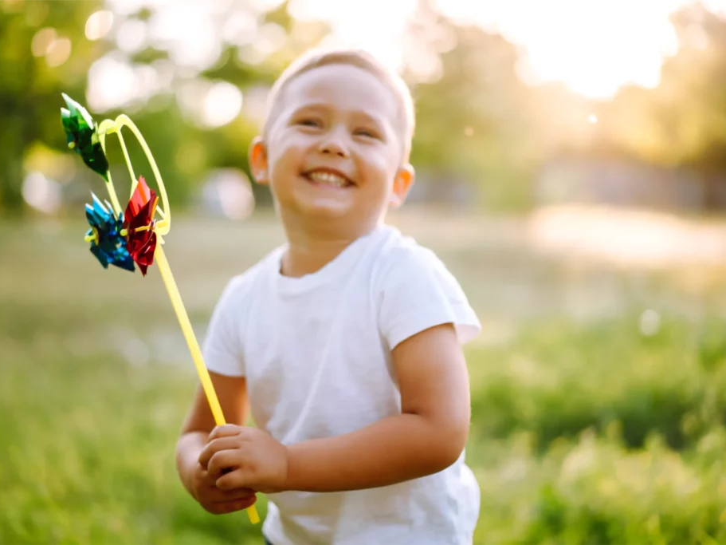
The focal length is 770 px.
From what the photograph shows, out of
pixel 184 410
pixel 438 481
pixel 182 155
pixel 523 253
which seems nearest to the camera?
pixel 438 481

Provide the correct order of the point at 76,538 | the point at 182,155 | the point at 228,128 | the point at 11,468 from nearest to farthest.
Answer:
1. the point at 76,538
2. the point at 11,468
3. the point at 182,155
4. the point at 228,128

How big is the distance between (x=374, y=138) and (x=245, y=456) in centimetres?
61

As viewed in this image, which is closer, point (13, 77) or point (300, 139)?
point (300, 139)

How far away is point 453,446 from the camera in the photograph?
122 cm

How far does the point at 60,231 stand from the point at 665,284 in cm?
1002

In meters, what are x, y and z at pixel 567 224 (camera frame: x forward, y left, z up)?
(18.26, -4.82, 1.13)

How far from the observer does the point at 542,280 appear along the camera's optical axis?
8.46m

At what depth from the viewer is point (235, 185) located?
30.9 metres

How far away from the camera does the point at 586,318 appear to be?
532 centimetres

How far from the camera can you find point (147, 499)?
268 centimetres

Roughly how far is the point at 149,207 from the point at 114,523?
1.60 m

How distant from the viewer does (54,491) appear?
2.70 metres

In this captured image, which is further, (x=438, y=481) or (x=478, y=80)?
(x=478, y=80)

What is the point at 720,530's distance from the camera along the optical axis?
2.14 metres

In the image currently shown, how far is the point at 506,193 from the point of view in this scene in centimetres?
2190

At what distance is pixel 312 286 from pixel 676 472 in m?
1.70

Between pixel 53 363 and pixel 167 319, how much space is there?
1850 millimetres

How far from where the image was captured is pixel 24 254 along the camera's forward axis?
9.21 metres

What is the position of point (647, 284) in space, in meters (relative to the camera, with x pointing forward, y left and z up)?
(7.07, -2.59, -0.11)

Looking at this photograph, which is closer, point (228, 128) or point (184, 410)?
point (184, 410)

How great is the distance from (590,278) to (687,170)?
14105 millimetres

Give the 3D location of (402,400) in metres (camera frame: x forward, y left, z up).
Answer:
(1.26, -0.07, -0.21)
